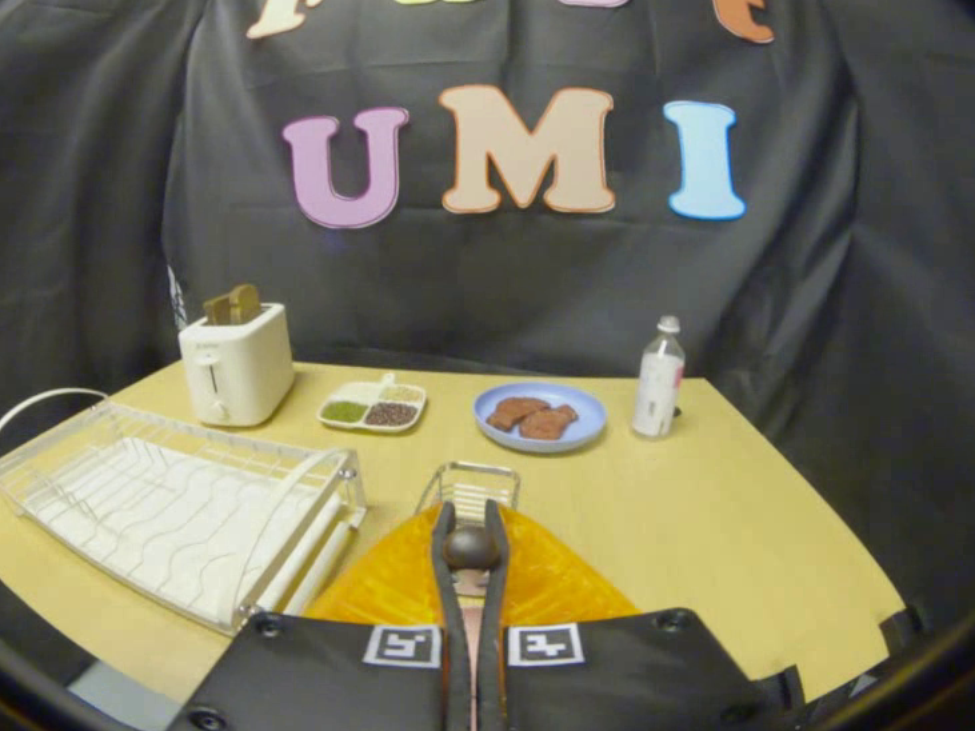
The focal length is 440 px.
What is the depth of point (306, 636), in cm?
5.9
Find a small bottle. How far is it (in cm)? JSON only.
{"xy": [662, 358], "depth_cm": 57.0}
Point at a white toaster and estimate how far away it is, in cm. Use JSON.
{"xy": [235, 355], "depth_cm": 56.8}
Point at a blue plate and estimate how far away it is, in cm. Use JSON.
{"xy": [586, 428], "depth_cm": 61.5}
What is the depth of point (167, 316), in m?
1.009
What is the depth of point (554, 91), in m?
0.775
